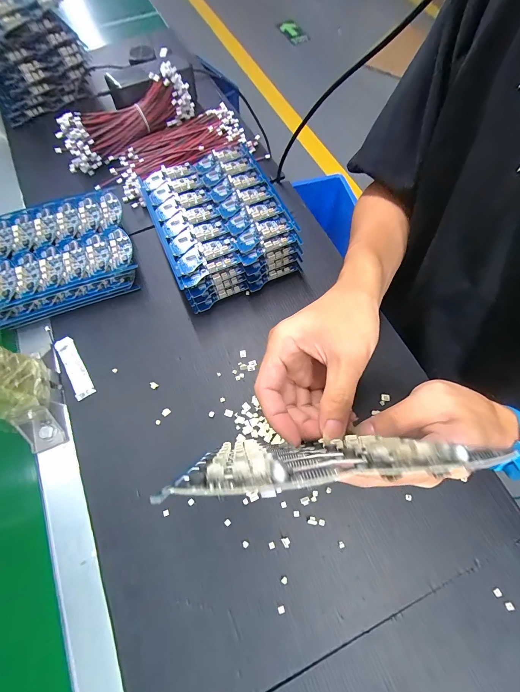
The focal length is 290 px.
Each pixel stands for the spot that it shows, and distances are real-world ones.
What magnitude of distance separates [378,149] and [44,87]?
21.13 inches

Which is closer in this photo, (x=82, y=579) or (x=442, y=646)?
(x=442, y=646)

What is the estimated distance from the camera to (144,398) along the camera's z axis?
1.031ft

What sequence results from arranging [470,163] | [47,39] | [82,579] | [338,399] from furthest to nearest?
[47,39], [82,579], [470,163], [338,399]

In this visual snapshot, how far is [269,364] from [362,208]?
0.233 m

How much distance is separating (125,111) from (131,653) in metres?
0.638

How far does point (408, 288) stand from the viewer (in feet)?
1.029

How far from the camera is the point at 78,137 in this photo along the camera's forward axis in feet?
1.324

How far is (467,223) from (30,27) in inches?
24.28

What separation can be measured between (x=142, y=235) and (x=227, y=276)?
0.171m

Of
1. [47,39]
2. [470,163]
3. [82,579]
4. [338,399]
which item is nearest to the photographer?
[338,399]

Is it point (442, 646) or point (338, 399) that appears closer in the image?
point (338, 399)

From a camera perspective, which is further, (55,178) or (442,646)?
(55,178)

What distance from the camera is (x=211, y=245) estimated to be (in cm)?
30.9

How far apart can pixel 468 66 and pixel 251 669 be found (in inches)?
18.85

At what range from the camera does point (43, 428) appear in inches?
11.68

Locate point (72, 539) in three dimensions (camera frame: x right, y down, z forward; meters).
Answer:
(-0.174, 0.180, 0.271)

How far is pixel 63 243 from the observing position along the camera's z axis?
1.150ft

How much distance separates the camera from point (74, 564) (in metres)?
0.263

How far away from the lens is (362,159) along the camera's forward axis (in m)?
0.322

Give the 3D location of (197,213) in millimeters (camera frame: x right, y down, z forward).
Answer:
(-70, -149, 327)

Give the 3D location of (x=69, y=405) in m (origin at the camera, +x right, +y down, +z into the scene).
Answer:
(-0.204, 0.064, 0.314)

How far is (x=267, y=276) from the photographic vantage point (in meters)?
0.351
